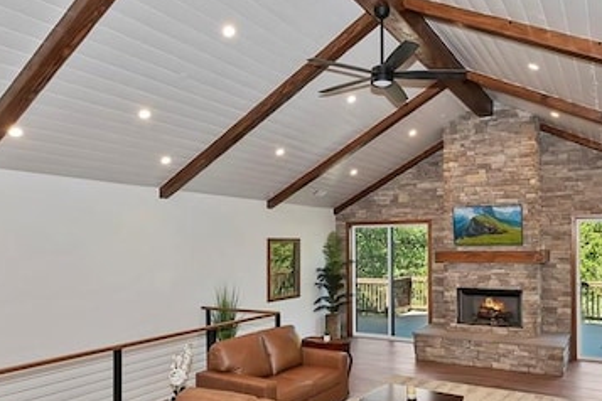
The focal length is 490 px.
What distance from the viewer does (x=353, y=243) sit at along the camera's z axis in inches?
419

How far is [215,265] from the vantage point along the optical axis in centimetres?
802

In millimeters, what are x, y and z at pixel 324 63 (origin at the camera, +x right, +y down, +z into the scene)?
(216, -1114, 4120)

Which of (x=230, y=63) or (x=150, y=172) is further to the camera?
(x=150, y=172)

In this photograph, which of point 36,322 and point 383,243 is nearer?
point 36,322

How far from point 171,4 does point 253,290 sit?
5.52 meters

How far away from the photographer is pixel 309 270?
997cm

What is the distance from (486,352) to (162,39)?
6196 millimetres

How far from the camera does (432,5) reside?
4221 millimetres

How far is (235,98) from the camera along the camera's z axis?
18.9ft

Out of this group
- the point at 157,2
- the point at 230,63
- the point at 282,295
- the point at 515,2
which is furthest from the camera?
the point at 282,295

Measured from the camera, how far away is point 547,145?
26.6 feet

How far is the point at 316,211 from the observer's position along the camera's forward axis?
1031cm

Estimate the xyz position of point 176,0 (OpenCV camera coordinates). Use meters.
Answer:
(-0.97, -1.58, 4.20)

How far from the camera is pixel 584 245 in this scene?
302 inches

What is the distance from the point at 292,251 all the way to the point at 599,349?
5.75 meters

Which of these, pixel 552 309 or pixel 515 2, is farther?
pixel 552 309

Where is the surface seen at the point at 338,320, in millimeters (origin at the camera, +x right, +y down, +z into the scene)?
(824, 2614, 10245)

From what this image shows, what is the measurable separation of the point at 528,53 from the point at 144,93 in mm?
3742

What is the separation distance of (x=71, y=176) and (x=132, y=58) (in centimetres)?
219

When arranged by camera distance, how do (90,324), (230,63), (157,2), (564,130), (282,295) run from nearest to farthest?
(157,2) → (230,63) → (90,324) → (564,130) → (282,295)

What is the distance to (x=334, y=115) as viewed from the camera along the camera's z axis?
22.5 ft

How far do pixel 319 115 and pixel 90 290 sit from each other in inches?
145
